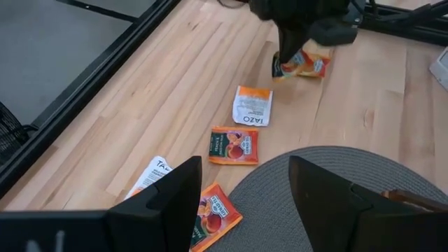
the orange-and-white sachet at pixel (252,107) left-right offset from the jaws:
right: 3 cm
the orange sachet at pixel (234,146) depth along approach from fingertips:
23 cm
